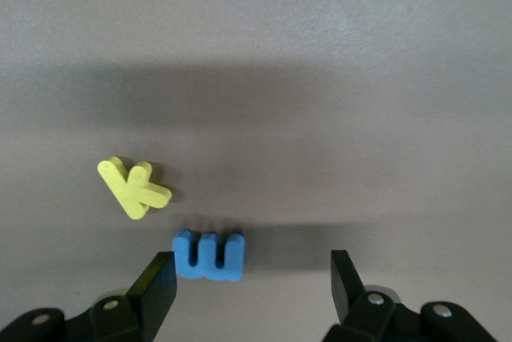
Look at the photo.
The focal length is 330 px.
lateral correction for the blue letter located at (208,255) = left
